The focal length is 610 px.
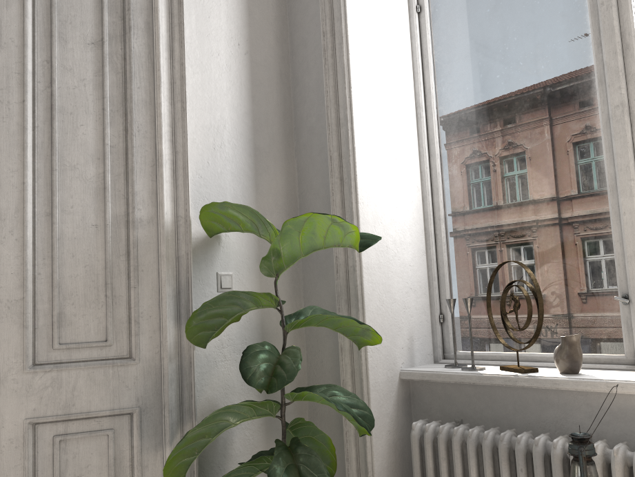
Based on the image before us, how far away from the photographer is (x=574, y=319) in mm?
2406

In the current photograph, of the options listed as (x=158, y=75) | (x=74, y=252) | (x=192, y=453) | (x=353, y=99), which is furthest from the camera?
(x=353, y=99)

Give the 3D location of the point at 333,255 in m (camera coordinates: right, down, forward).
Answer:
(0.07, 0.07, 2.64)

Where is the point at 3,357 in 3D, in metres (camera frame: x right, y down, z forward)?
(-1.06, 0.40, 2.05)

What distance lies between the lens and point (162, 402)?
2227mm

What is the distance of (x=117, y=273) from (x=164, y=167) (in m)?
0.44

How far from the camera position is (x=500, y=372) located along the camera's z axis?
2351 mm

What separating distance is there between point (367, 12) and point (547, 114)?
2.98 feet

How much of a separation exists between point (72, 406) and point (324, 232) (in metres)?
1.07

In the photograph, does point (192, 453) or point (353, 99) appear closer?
point (192, 453)

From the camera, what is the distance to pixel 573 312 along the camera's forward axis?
2411 millimetres

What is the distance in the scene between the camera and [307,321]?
2.19 m

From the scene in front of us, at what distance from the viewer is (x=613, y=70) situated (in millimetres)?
2296

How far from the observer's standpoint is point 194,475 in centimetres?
223

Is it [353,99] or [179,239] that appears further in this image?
[353,99]

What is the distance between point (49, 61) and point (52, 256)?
725 mm

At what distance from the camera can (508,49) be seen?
8.70 ft

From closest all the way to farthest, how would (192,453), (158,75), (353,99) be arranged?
1. (192,453)
2. (158,75)
3. (353,99)

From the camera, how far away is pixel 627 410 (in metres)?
2.04

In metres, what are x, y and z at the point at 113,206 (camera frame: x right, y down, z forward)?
(-0.76, -0.12, 2.27)

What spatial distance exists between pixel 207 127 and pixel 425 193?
106 cm

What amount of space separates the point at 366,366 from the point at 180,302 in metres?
0.79

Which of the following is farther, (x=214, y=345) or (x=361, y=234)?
(x=214, y=345)
